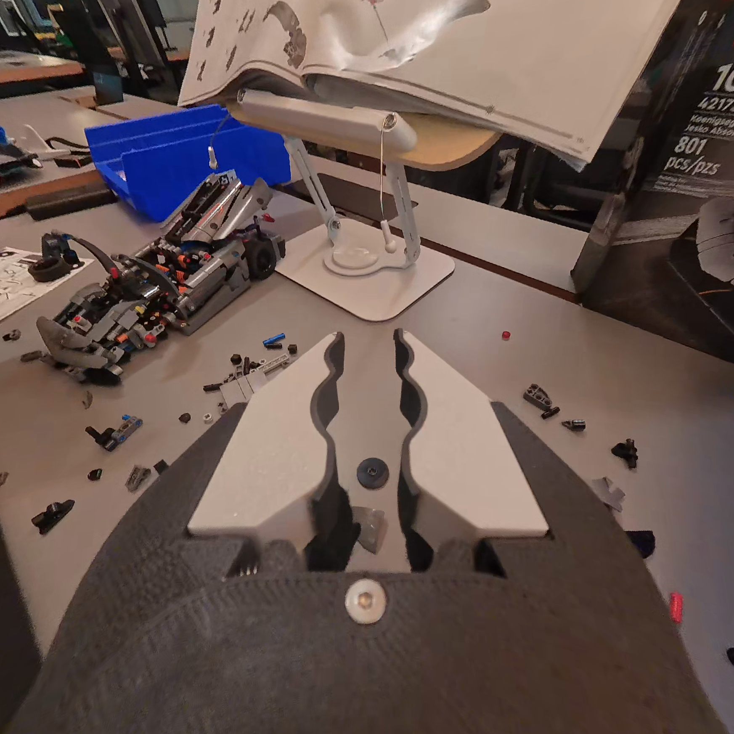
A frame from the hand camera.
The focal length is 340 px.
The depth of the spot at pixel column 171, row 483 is 7.1 cm.
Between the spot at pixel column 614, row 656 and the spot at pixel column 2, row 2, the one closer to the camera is the spot at pixel column 614, row 656.
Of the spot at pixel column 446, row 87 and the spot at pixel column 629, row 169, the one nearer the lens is the spot at pixel column 446, row 87.
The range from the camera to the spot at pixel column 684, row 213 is 27.6 cm.
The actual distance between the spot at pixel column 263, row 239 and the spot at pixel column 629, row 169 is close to 39.5 cm.
